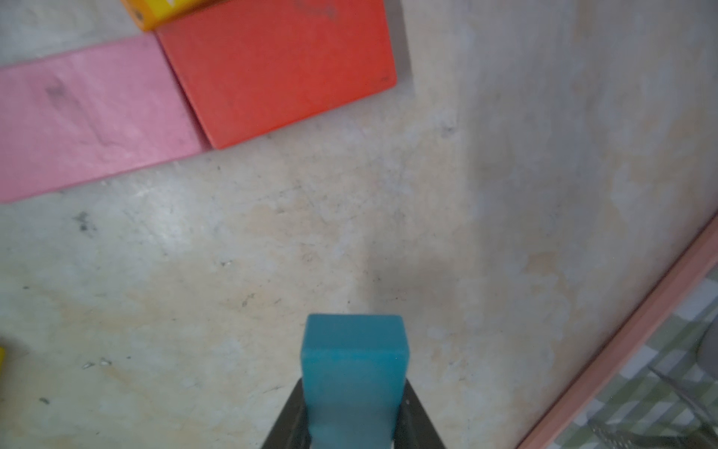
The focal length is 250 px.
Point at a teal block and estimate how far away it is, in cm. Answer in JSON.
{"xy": [355, 348], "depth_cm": 6.9}
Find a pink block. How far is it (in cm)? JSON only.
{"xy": [98, 117], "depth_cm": 7.1}
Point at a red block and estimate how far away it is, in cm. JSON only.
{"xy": [270, 61], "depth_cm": 7.2}
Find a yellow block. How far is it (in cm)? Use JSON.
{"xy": [148, 16], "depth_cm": 6.3}
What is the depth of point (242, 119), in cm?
7.5
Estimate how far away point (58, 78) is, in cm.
6.6
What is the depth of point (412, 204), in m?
0.109
